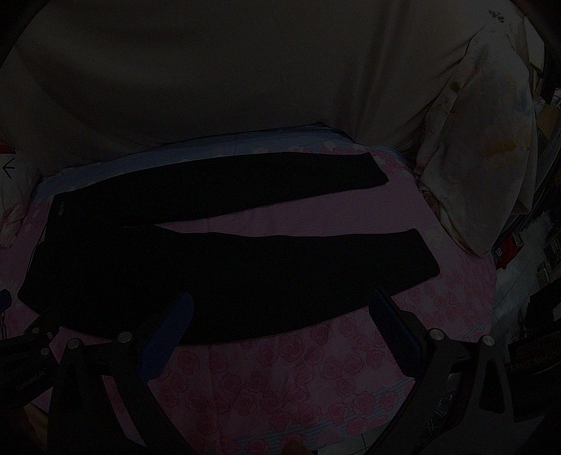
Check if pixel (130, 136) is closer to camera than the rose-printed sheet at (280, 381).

Nope.

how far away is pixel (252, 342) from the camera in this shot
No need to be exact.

0.24 m.

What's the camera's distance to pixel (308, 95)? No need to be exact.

0.38 m.

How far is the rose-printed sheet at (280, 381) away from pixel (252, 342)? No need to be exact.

0.06 m.

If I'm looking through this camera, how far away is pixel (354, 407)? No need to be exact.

0.19 m.

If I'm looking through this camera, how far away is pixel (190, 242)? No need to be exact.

0.28 m.

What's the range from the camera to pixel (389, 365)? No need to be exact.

0.22 m.

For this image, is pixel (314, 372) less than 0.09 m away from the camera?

Nope.

